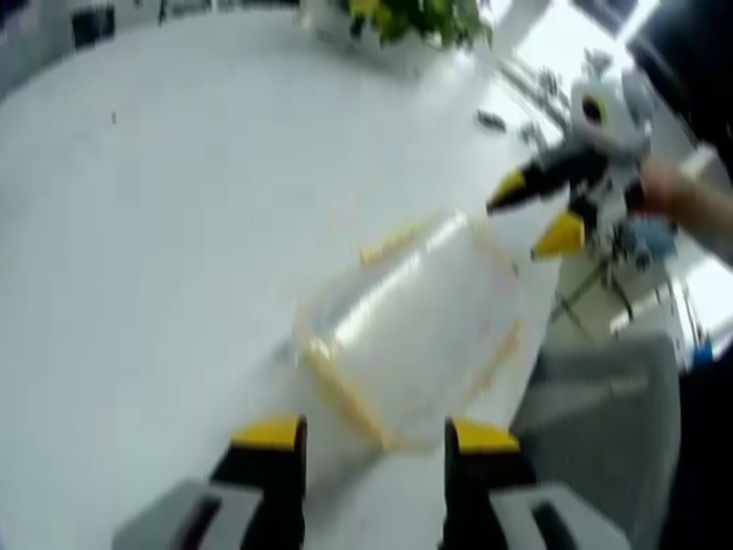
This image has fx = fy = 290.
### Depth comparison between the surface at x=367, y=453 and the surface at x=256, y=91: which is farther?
surface at x=256, y=91

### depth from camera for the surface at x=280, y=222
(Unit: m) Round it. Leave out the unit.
0.26

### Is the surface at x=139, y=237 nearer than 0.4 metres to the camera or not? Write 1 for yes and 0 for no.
1

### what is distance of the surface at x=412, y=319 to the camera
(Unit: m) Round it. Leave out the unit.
0.17

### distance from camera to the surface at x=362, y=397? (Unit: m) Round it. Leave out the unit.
0.14

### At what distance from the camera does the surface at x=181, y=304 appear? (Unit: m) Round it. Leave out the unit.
0.19

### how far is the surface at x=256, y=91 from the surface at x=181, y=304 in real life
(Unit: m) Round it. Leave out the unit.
0.34

